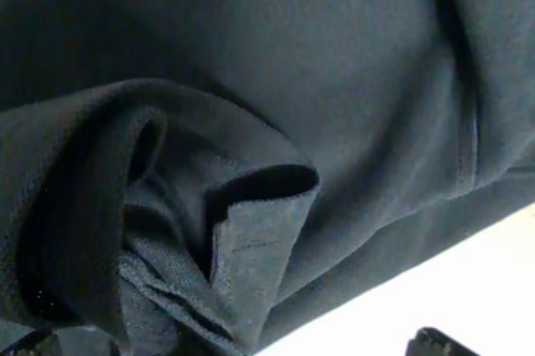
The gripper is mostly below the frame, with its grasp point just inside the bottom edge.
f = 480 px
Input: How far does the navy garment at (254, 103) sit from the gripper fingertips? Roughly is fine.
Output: ~8 centimeters
